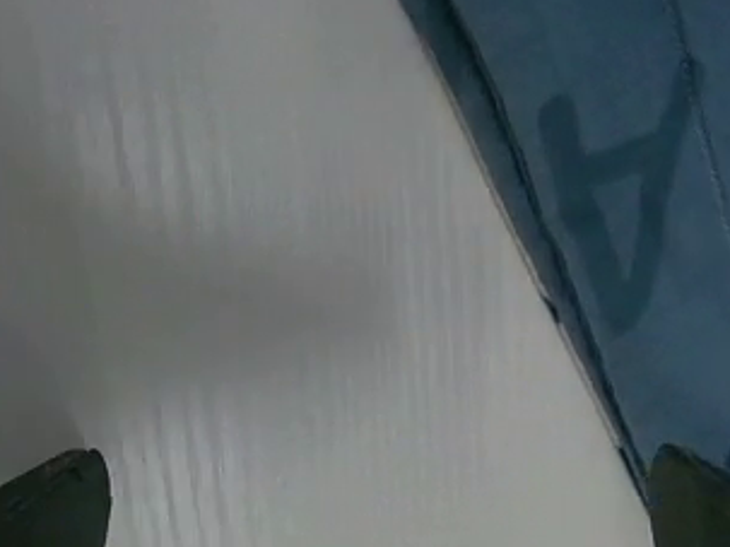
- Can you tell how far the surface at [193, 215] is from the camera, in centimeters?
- 14.4 cm
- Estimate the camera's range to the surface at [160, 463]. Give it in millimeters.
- 150 mm
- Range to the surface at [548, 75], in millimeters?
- 173 mm
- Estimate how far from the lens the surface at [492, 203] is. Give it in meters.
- 0.176 m
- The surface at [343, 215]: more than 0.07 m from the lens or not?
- yes
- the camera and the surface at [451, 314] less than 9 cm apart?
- no
